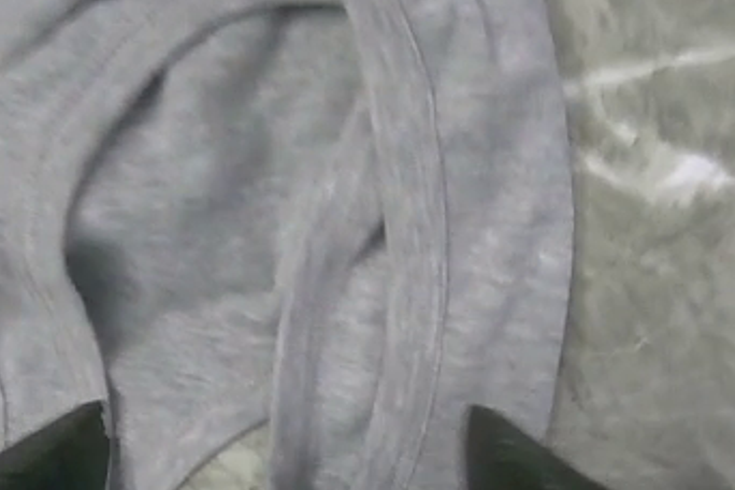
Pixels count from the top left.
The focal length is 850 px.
<question>find the forward offset of the grey garment at (164, 106) from the fingertips along the approach axis</question>
<answer>~9.3 cm</answer>
<question>which way to nudge the arm for the grey garment at (164, 106), left or right</question>
<answer>left</answer>
